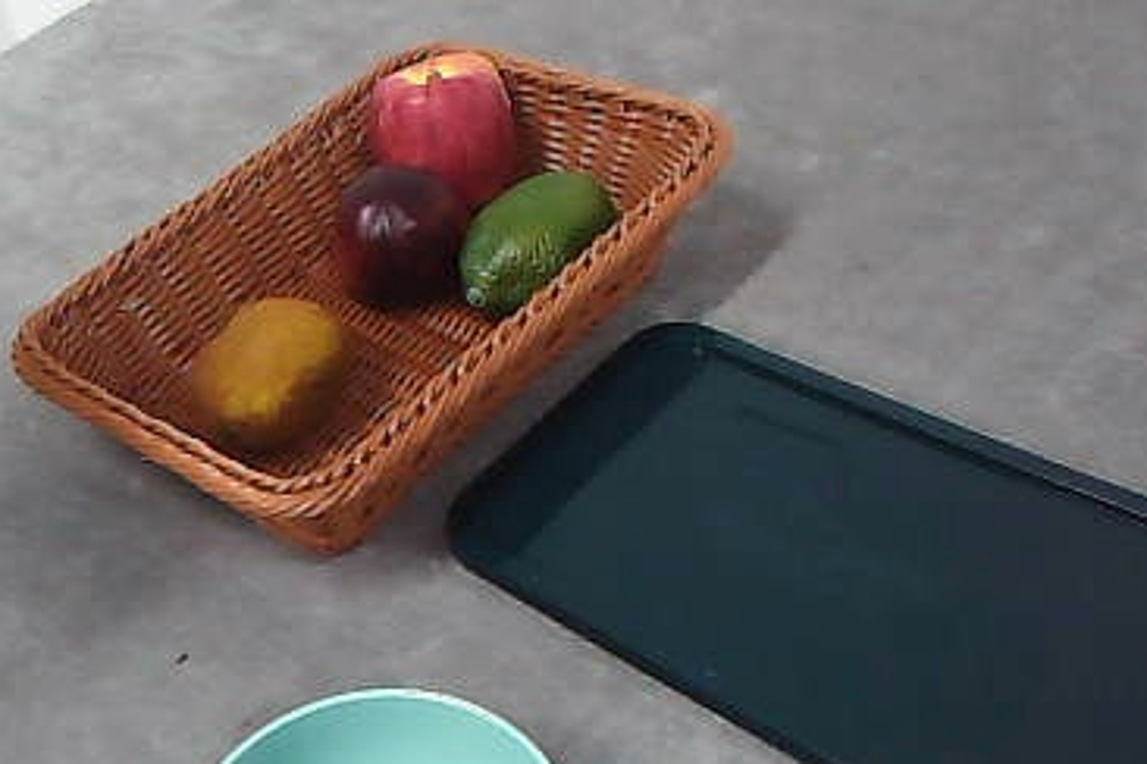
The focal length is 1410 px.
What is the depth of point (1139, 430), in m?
0.541
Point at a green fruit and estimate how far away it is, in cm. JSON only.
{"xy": [531, 233], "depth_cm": 58.9}
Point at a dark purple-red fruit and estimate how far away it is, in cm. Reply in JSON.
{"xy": [402, 227], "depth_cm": 60.6}
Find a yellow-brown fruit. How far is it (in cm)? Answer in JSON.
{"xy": [271, 364], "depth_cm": 55.6}
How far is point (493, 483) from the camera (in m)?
0.569
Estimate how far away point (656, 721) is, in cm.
48.3
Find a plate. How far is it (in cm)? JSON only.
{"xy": [891, 590], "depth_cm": 50.2}
